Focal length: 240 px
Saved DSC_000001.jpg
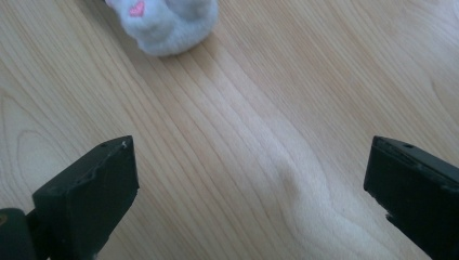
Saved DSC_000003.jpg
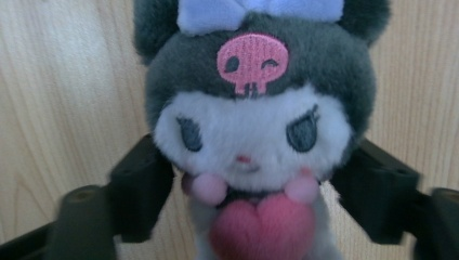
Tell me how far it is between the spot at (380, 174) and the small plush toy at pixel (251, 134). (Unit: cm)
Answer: 3.9
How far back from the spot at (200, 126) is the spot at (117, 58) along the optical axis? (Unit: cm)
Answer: 4.1
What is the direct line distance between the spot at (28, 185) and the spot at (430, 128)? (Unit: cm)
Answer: 19.7
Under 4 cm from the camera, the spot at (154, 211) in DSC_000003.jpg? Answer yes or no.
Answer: No.
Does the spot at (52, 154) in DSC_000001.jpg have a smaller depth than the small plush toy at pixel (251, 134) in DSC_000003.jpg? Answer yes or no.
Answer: No.
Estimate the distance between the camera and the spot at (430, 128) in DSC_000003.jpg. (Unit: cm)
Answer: 11.3
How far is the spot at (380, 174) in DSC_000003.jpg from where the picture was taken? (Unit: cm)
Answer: 6.6
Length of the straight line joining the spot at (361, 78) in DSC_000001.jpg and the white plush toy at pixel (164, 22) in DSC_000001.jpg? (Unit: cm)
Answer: 13.0
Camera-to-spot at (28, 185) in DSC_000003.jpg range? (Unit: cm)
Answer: 11.4
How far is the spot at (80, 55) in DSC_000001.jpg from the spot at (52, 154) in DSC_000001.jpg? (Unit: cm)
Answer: 6.6
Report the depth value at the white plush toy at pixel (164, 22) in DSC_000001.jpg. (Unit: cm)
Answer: 11.3
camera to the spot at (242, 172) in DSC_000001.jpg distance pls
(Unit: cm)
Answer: 14.0
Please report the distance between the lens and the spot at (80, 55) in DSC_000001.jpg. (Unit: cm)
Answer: 15.4
